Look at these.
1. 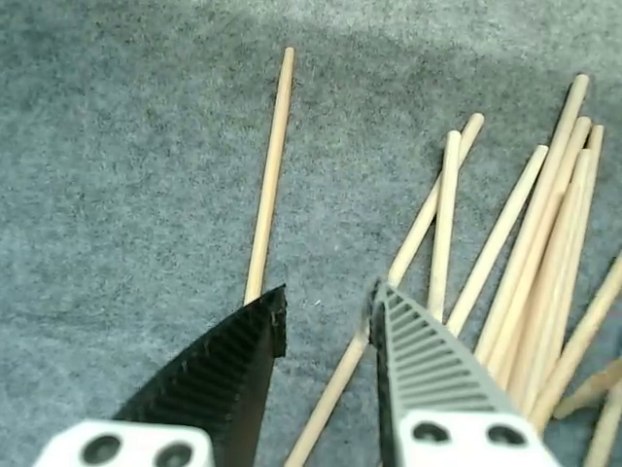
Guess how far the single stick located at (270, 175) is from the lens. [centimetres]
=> 16.9 centimeters
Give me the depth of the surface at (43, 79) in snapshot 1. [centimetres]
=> 17.7 centimeters
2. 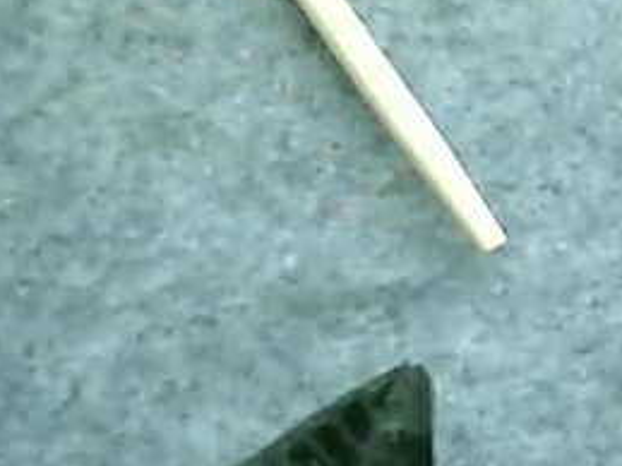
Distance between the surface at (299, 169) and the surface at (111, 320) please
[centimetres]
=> 3.2 centimeters
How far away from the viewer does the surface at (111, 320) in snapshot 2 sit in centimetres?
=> 15.2 centimeters
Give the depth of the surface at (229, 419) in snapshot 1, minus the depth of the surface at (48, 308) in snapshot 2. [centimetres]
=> -6.9 centimeters
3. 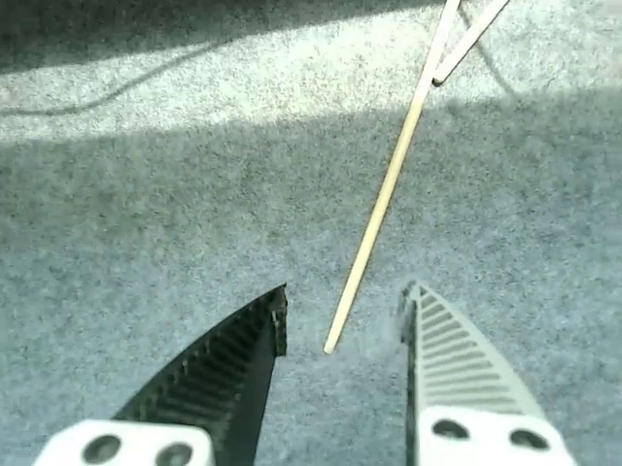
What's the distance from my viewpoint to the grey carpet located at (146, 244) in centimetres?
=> 21.3 centimeters
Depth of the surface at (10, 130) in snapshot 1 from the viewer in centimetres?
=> 17.4 centimeters
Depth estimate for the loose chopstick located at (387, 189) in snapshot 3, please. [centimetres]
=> 20.4 centimeters
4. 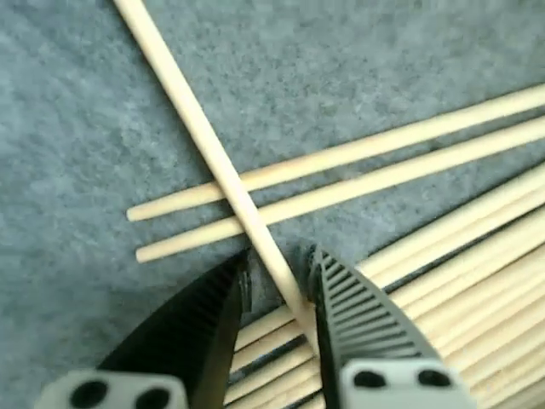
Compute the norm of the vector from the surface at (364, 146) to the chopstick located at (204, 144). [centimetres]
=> 4.3 centimeters
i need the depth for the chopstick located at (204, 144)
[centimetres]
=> 10.3 centimeters
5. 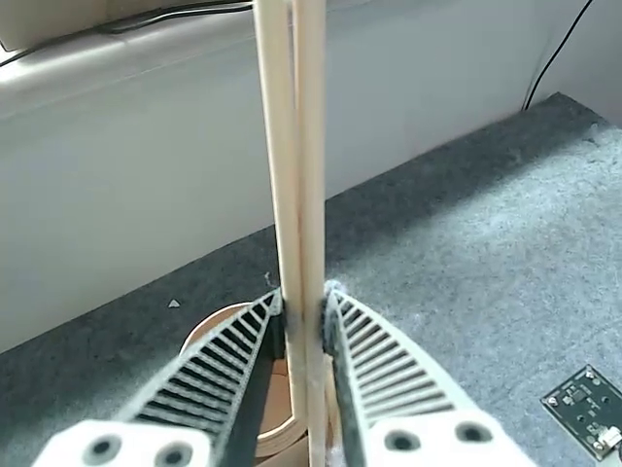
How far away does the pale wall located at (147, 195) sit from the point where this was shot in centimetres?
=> 43.5 centimeters
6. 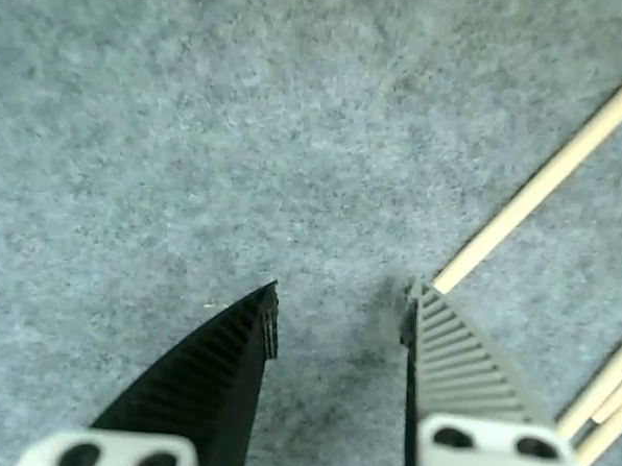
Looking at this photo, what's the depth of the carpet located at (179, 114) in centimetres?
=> 11.4 centimeters
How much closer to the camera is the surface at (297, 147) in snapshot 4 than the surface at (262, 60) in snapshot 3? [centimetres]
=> 10.2 centimeters
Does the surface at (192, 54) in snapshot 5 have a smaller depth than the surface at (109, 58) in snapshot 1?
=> no
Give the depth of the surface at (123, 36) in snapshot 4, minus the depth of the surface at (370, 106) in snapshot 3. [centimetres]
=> -11.1 centimeters
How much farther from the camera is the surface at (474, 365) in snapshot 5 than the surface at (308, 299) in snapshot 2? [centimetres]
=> 25.6 centimeters
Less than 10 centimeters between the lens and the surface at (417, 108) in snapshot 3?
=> no
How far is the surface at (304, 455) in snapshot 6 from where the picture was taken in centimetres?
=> 15.7 centimeters
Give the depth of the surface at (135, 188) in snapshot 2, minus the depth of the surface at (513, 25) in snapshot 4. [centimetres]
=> 5.9 centimeters
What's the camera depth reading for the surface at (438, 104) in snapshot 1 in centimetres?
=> 17.5 centimeters
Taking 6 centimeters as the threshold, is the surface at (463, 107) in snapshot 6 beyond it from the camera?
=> yes
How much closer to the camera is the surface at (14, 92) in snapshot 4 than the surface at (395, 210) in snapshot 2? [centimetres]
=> 5.1 centimeters
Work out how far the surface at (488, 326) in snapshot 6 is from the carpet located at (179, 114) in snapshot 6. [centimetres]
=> 10.4 centimeters
